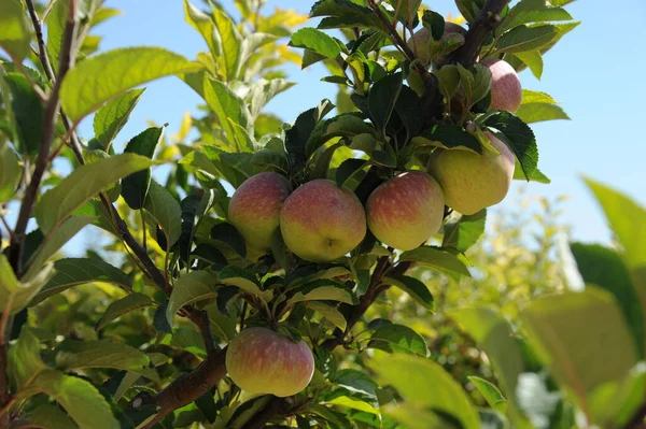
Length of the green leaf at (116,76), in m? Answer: 0.087 metres
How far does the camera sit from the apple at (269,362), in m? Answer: 0.809 metres
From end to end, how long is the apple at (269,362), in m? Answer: 0.072 metres
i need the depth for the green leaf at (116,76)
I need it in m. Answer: 0.628 metres
